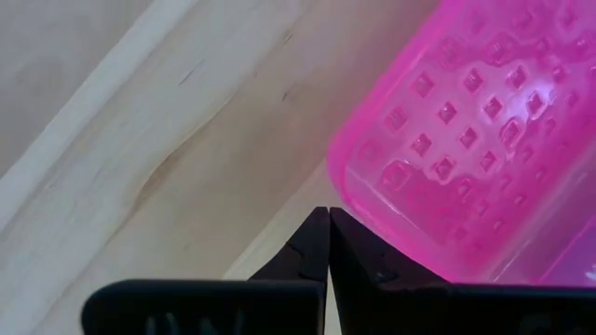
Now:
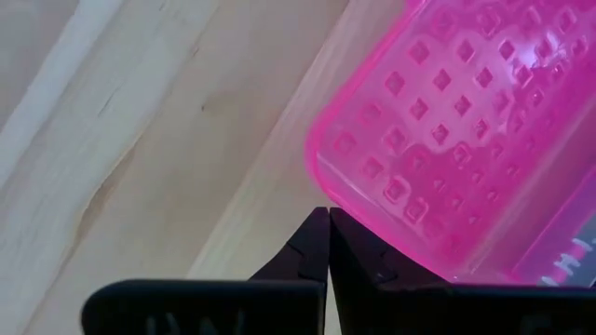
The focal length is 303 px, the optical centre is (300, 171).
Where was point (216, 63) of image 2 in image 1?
[306, 53]
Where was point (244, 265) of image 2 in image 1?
hidden
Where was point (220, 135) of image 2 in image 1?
[296, 127]
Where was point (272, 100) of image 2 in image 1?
[353, 101]
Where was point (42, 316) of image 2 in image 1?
[85, 280]
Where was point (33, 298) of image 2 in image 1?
[79, 260]
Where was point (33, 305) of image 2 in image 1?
[79, 267]
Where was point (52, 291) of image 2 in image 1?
[99, 257]
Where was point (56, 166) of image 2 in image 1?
[126, 129]
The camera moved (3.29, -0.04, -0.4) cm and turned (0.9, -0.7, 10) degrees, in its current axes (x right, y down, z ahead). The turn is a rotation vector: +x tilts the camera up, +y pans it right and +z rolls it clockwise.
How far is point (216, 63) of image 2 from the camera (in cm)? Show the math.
Match in image 1: (306, 53)
Lens distortion: small
Without the rotation = (306, 53) rotated by (-0.9, 0.7, -10) degrees = (290, 59)
Parallax in x = 290 - 216 = 74 px
Pixels from centre = 290 - 300 = -10 px
Depth = (focal length · move right - pixels from centre · move ahead) / parallax = (303 · 3.29 - (-10) · (-0.4)) / 74 = (996.87 - 4) / 74 = 992.87 / 74 = 13.4 cm
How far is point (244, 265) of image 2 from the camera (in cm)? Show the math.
Match in image 1: hidden, so can't triangulate
Depth ≈ 14.5 cm
